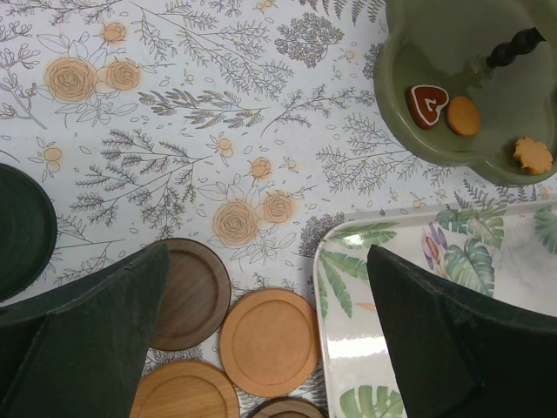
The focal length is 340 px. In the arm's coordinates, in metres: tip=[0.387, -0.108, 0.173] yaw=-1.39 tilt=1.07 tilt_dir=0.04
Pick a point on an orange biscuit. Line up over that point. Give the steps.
Orange biscuit: pixel (533, 154)
Going straight down, the gripper lands at: (225, 262)
Gap right in the picture ≈ 0.326 m
Gap up in the picture ≈ 0.120 m
Picture right, in the arm's axes = (cos(yaw), sin(yaw)) = (cos(-1.39), sin(-1.39)) = (0.180, -0.984)
Picture up, in the arm's axes = (-sin(yaw), cos(yaw)) = (0.984, 0.180)
Move = gap right × picture right + gap up × picture up = 0.326 × (0.180, -0.984) + 0.120 × (0.984, 0.180) = (0.177, -0.299) m
Target = tip + move = (0.387, -0.108) + (0.177, -0.299) = (0.564, -0.407) m
Length of the move = √(0.177² + (-0.299)²) = 0.347 m
Lined up before moving (within 0.02 m)? 0.347 ≥ 0.02, so no
